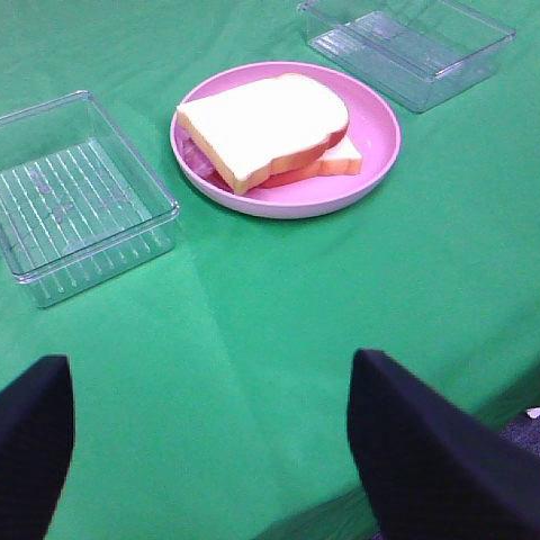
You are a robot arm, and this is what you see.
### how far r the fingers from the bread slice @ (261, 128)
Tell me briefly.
From the end effector fingertips to the bread slice @ (261, 128) it is 39.3 centimetres.

